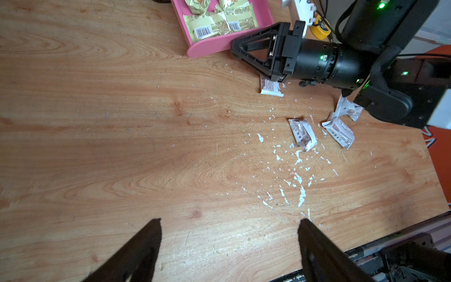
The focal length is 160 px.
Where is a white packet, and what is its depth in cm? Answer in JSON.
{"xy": [301, 128], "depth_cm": 32.5}
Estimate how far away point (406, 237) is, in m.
0.39
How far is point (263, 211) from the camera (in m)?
0.28
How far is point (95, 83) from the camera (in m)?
0.24
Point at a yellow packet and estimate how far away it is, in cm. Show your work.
Position in the image: (209, 25)
Opposite edges: (188, 29), (226, 18)
Size in the image = sqrt((226 - 188)^2 + (29 - 18)^2) = 40 px
Physical size: about 7.1 cm
Depth = focal length * physical size / size in the image = 160 * 7.1 / 40 = 28.4 cm
